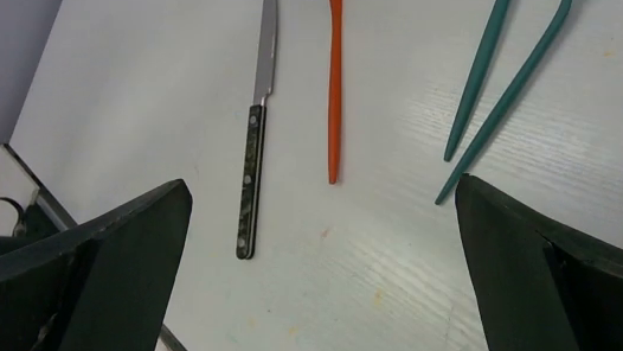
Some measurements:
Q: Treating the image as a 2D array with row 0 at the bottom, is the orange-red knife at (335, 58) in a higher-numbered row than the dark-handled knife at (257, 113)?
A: Yes
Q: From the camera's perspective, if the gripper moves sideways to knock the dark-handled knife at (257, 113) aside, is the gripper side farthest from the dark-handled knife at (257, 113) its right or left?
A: Right
